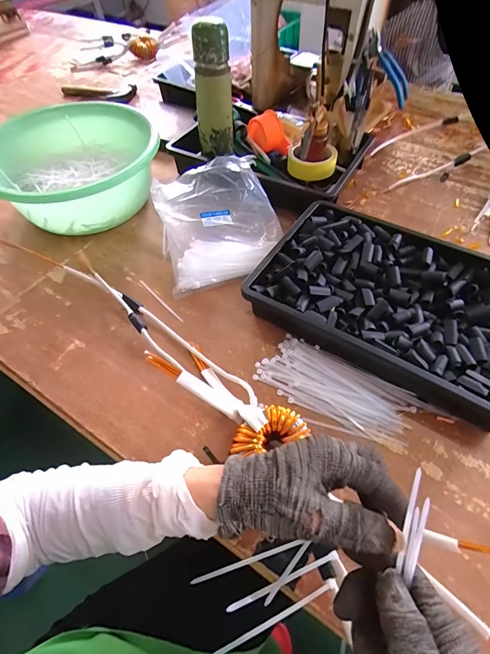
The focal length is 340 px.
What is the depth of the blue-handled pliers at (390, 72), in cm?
70.4
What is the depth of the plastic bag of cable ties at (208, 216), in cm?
59.2
